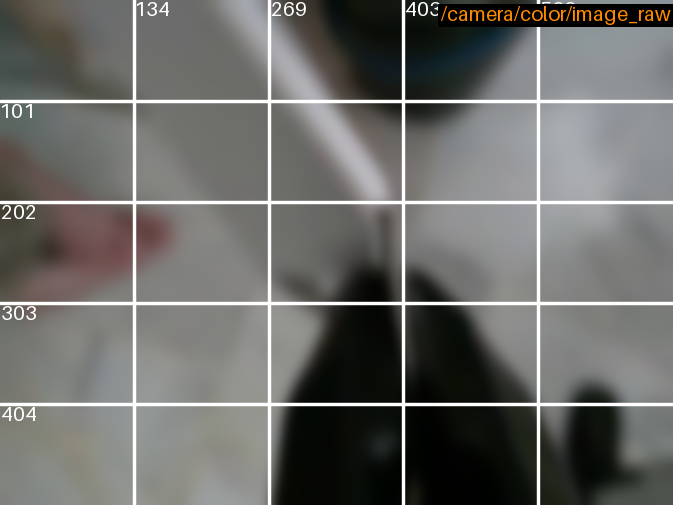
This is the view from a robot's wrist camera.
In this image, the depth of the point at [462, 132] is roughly 735 mm.
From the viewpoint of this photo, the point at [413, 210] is 693 mm away.
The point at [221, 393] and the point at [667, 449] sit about 597 mm from each other.
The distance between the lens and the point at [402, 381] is 62 mm.
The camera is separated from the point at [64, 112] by 832 mm.
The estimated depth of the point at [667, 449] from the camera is 607 mm.
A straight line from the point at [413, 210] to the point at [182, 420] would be 440 mm long.
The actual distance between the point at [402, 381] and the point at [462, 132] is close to 728 mm.
